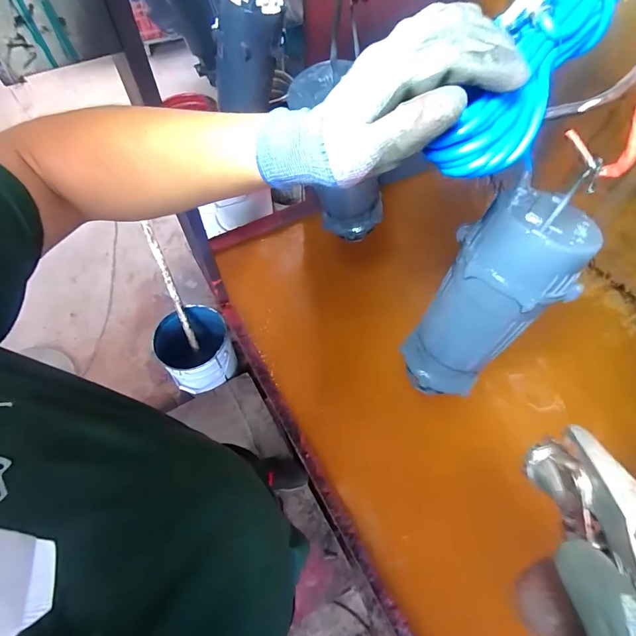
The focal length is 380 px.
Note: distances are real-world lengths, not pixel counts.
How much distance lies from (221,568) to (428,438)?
102.6 cm

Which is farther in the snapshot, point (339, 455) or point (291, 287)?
point (291, 287)

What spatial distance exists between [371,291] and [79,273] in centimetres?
154.8

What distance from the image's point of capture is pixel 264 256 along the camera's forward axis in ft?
5.090

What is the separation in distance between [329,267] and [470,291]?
1077mm

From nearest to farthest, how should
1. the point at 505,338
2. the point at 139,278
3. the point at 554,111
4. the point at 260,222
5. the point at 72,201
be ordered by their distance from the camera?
the point at 554,111
the point at 72,201
the point at 505,338
the point at 260,222
the point at 139,278

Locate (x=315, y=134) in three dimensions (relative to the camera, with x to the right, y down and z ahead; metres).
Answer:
(-0.002, -0.135, 0.276)

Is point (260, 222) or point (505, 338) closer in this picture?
point (505, 338)

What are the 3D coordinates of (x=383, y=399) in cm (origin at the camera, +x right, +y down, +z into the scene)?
(23.5, 28.9, 134.1)

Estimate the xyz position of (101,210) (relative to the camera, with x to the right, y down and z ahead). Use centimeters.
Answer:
(-21.2, -10.5, 36.9)

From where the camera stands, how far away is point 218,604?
11.47 inches

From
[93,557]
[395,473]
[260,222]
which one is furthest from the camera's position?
[260,222]

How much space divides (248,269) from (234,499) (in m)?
1.233

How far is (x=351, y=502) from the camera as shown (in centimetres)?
118.6

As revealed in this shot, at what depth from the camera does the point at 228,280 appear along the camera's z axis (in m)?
1.523

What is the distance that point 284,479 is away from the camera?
4.677 feet

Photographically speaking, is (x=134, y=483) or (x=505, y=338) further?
(x=505, y=338)

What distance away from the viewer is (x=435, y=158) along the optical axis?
0.901ft

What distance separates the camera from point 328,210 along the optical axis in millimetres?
895

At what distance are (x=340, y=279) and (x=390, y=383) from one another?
0.472 metres

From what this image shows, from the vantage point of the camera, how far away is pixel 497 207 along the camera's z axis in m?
0.482

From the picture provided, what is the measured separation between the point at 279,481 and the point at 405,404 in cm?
56.1

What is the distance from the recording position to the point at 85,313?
1.879m
